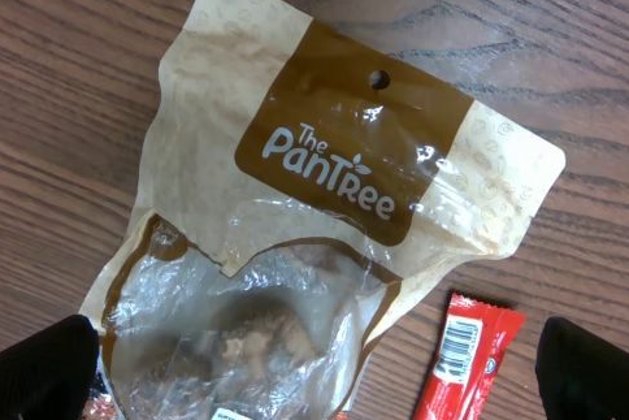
Would turning the camera left swing it away from or toward the printed barcode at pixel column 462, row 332? Answer: away from
If every pixel's x were replaced by width minus x, which side would the printed barcode land on, left or right? Answer: left
